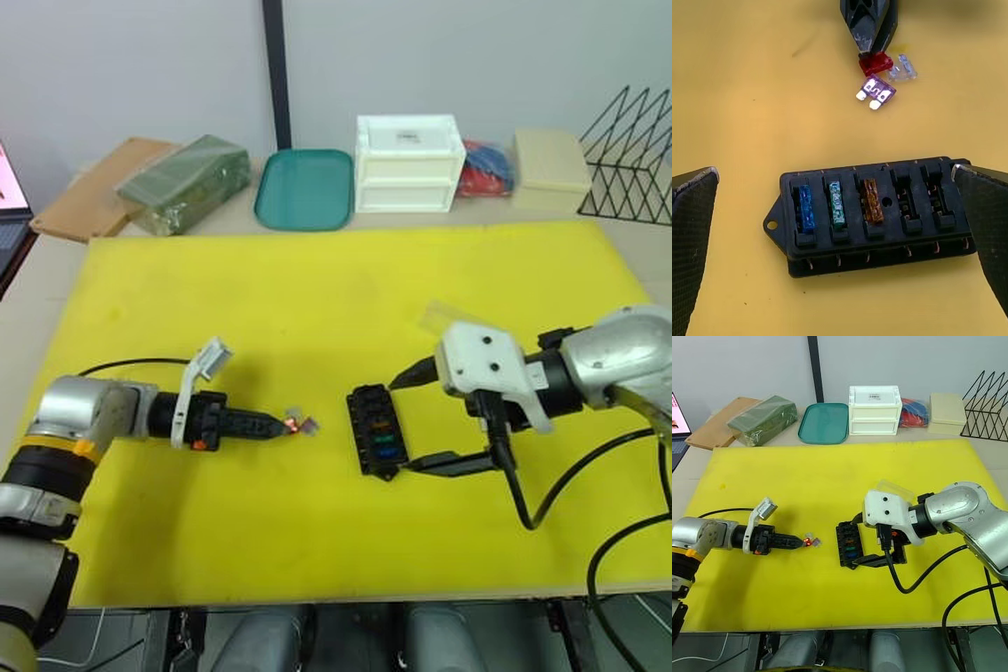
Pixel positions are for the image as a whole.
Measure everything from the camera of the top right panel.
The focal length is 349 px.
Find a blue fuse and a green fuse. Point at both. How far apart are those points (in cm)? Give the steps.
Blue fuse: pixel (803, 205), depth ~ 15.4 cm
Green fuse: pixel (838, 200), depth ~ 15.1 cm
Gap in the image plane ~ 1.5 cm
Depth gap = 15.4 - 15.1 = 0.3 cm
Total distance = sqrt(gap in the image plane**2 + depth gap**2) = sqrt(1.5**2 + 0.3**2) = 1.5 cm
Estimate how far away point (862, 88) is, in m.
0.211
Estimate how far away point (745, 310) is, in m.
0.160
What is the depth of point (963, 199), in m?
0.101
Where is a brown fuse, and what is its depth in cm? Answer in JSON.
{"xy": [869, 196], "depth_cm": 15.5}
